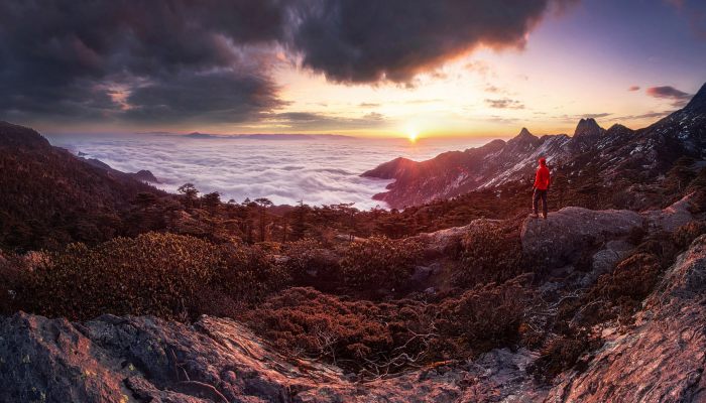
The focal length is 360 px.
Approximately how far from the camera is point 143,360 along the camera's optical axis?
575 centimetres

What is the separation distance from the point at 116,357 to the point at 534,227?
1327 cm

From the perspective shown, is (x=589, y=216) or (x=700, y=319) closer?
(x=700, y=319)

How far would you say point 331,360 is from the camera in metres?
8.23

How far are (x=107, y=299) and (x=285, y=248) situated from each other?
38.7 feet

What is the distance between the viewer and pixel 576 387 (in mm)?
5688

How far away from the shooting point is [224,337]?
24.2 feet

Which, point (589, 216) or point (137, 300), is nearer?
point (137, 300)

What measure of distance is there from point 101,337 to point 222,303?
11.9 feet

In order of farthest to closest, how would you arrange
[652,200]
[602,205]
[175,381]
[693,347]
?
[602,205]
[652,200]
[175,381]
[693,347]

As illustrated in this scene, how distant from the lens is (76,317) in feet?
21.2

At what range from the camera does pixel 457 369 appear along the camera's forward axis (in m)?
7.49

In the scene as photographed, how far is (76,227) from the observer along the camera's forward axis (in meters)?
26.0

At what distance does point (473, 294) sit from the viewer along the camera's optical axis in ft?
34.3

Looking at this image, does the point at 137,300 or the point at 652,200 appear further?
the point at 652,200

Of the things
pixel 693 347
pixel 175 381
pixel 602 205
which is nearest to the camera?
pixel 693 347

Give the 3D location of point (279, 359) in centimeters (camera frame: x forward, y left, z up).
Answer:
(766, 157, -338)

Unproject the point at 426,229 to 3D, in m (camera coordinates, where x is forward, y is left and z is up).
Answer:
(28.55, -5.83, -2.21)

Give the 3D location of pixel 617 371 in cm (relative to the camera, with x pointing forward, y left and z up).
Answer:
(527, -390, -250)

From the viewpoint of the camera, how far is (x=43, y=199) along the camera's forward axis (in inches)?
2835

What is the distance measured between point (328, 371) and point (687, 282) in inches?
272

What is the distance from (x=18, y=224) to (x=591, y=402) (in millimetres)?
34023

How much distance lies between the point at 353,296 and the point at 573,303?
702 cm
